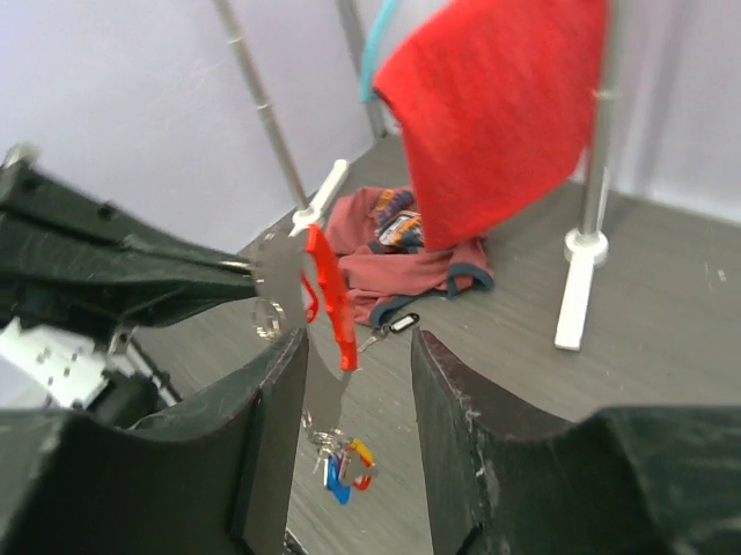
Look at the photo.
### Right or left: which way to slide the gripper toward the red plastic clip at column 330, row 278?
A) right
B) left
B

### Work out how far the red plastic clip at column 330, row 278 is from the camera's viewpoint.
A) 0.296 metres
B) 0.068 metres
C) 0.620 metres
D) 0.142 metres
A

